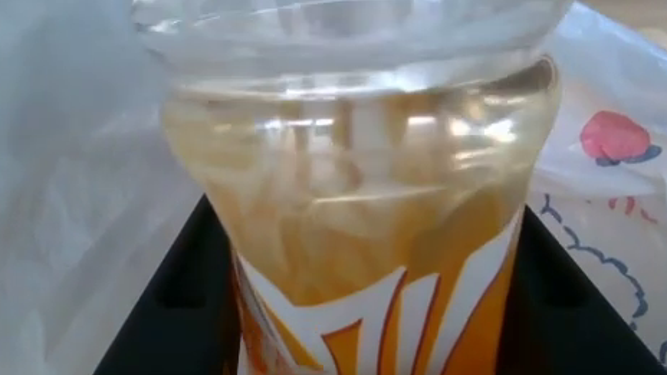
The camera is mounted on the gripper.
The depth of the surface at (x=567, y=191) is 0.219 meters.
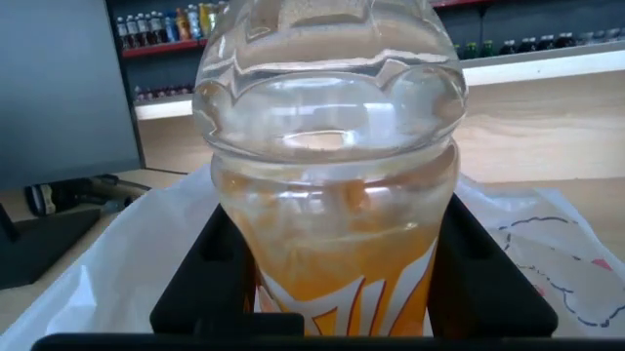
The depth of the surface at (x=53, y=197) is 0.564 meters.
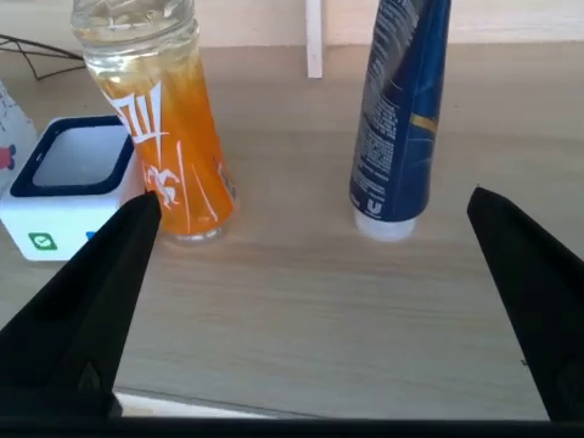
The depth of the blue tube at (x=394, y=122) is 0.221 meters.
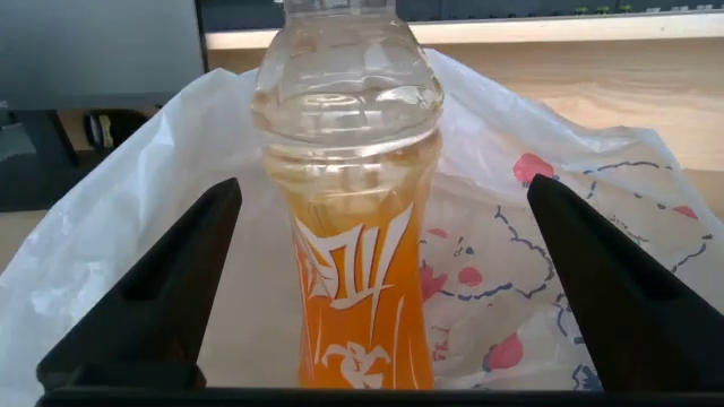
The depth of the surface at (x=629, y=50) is 0.422 meters.
